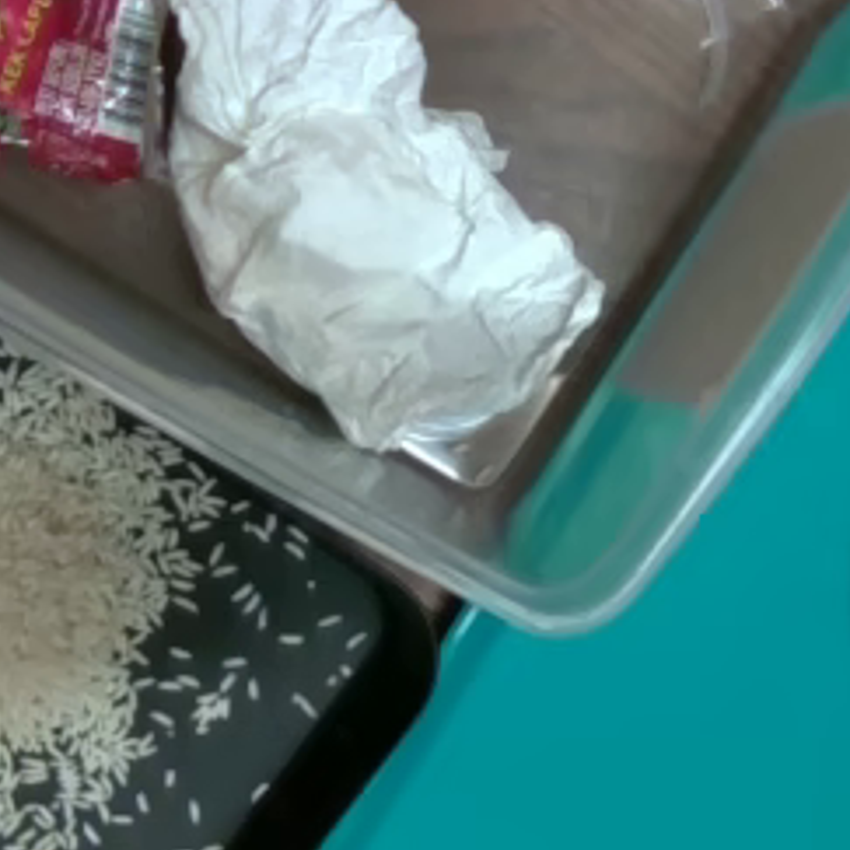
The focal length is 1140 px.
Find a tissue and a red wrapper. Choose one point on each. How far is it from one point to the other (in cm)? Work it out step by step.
Tissue: at (418, 299), depth ≈ 25.8 cm
Red wrapper: at (22, 47), depth ≈ 25.8 cm
Difference in the image plane ≈ 10.8 cm
Depth difference = 25.8 - 25.8 = 0.0 cm
Distance = √(difference in the image plane² + depth difference²) = √(10.8² + 0.0²) = 10.8 cm
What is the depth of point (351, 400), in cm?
27.3
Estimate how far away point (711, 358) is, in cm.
24.9
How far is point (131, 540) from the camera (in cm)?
30.3
